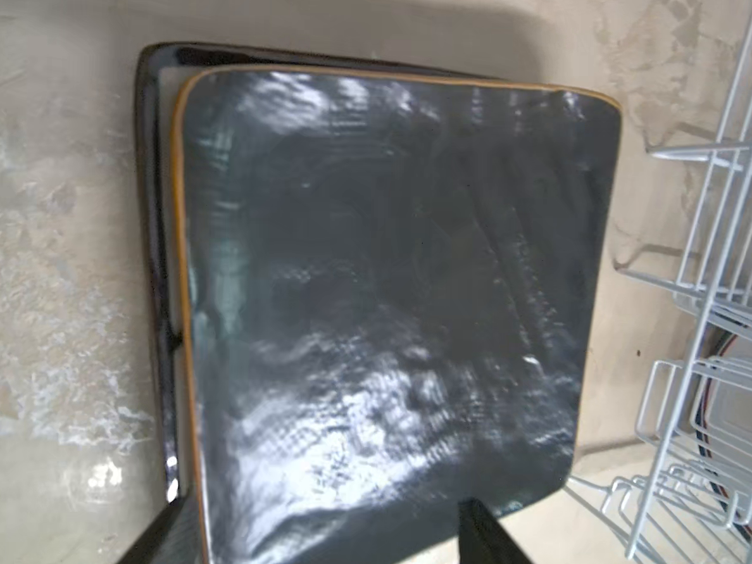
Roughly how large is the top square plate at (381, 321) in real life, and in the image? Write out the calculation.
Actual size ≈ 19.9 cm
Edge pixels: (393, 69), (412, 555)
Size in pixels = √((412 − 393)² + (555 − 69)²) = 486 px
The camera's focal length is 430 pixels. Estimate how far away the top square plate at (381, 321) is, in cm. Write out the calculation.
Depth = focal length × actual size / size in pixels = 430 × 19.9 / 486 = 17.6 cm
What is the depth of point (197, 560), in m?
0.082
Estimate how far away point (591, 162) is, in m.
0.202
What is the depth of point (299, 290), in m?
0.153
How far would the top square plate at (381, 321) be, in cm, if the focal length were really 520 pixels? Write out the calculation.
Depth = focal length × actual size / size in pixels = 520 × 19.9 / 486 = 21.3 cm
